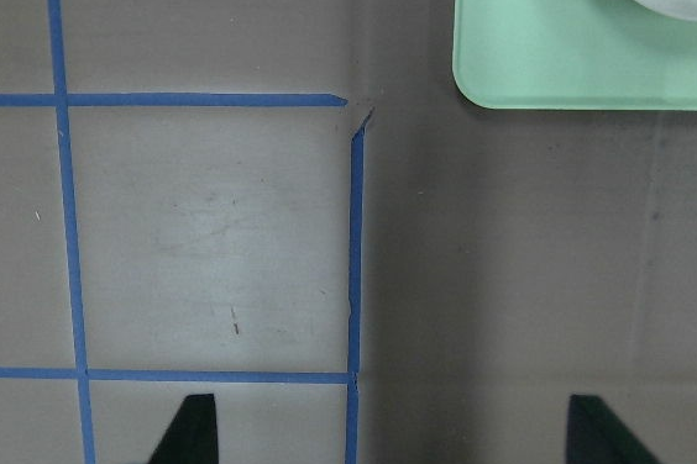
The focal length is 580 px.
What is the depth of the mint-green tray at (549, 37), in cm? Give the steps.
True size ≈ 17.0 cm
Edges: (456, 17), (674, 18)
Size in the image = √((674 - 456)² + (18 - 17)²) = 218 px
Depth = focal length × true size / size in the image = 580 × 17.0 / 218 = 45.2 cm
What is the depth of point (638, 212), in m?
0.480
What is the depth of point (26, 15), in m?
0.457
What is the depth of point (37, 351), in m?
0.512
